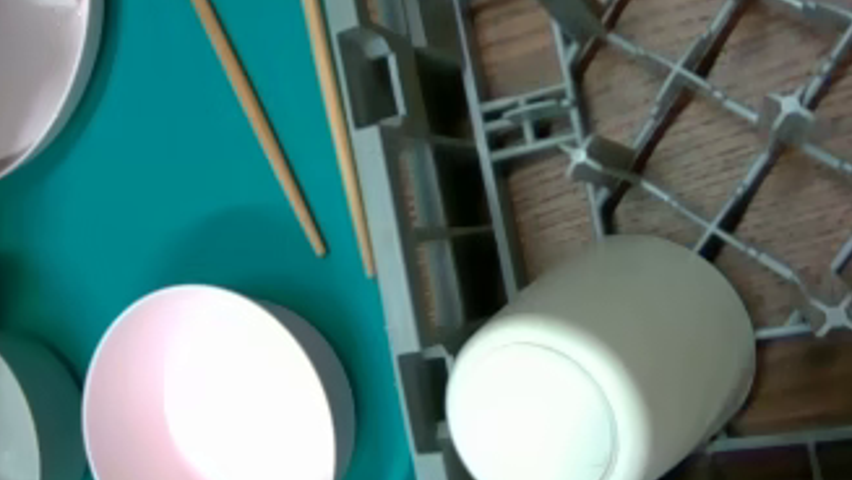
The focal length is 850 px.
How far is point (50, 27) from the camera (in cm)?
41.5
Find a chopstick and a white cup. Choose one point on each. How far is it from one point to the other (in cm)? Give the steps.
Chopstick: pixel (207, 14), depth ≈ 37.9 cm
White cup: pixel (600, 379), depth ≈ 20.4 cm
Offset in the image plane ≈ 18.7 cm
Depth offset = 37.9 − 20.4 = 17.5 cm
Distance = √(offset in the image plane² + depth offset²) = √(18.7² + 17.5²) = 25.6 cm
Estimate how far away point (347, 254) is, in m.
0.358
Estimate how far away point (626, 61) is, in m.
0.308
